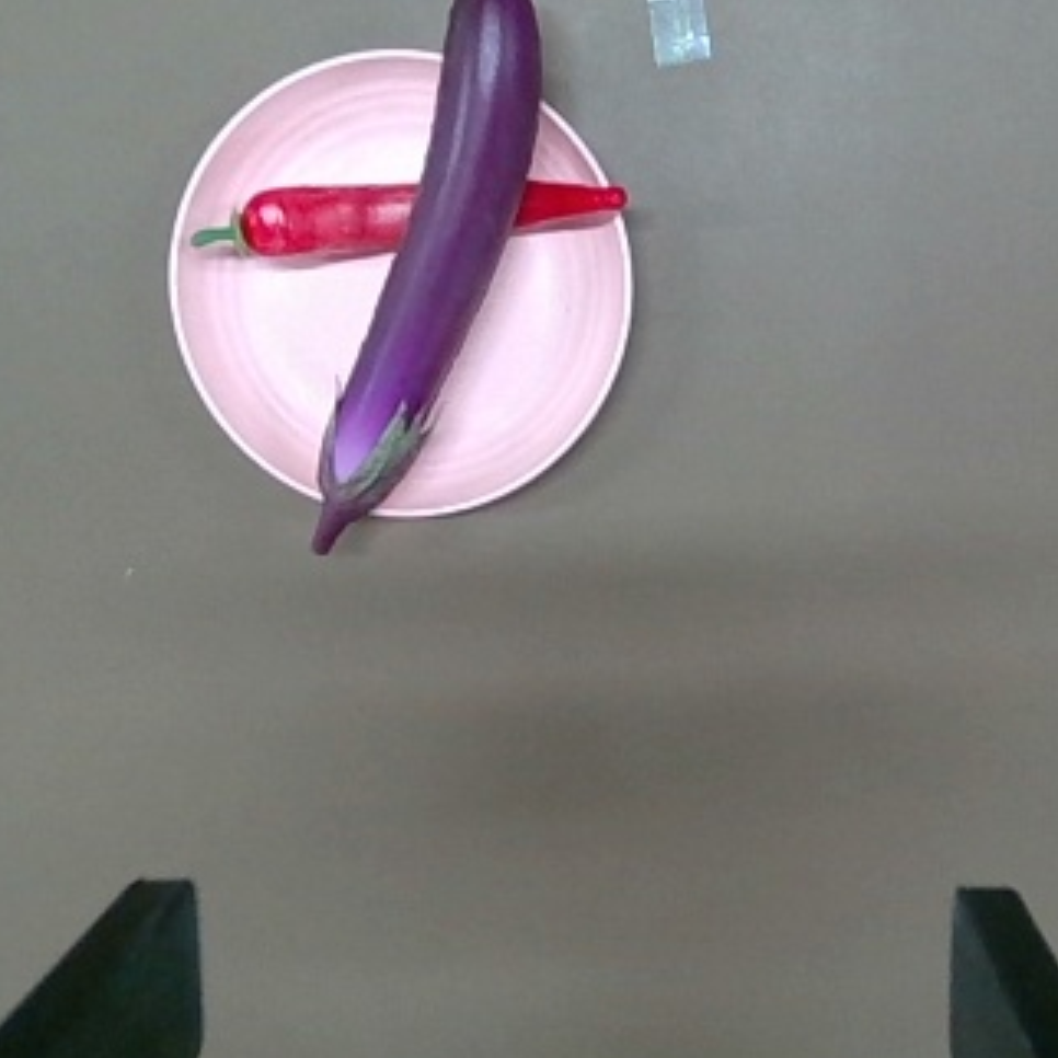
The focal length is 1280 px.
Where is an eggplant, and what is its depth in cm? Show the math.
Pixel: (487, 119)
Edge pixels: (395, 253), (489, 281)
Apparent size = √((489 - 395)² + (281 - 253)²) = 98 px
Physical size ≈ 3.9 cm
Depth = focal length · physical size / apparent size = 1280 · 3.9 / 98 = 50.9 cm
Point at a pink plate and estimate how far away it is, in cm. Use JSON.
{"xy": [267, 326], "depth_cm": 56.2}
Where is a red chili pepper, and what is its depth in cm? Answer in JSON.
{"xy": [290, 221], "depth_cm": 52.6}
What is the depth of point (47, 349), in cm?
57.2
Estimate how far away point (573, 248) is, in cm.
55.3
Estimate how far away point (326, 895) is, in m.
0.60
